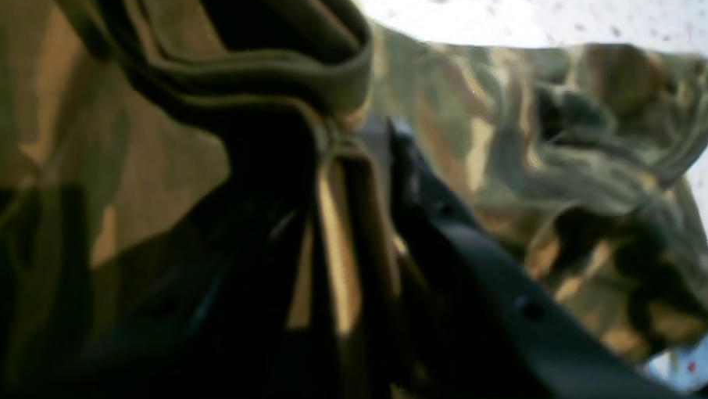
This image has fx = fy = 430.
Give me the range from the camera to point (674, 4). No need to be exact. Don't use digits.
forty-two centimetres

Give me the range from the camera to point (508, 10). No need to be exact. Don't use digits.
thirty centimetres

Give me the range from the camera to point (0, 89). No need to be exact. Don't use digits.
fourteen centimetres

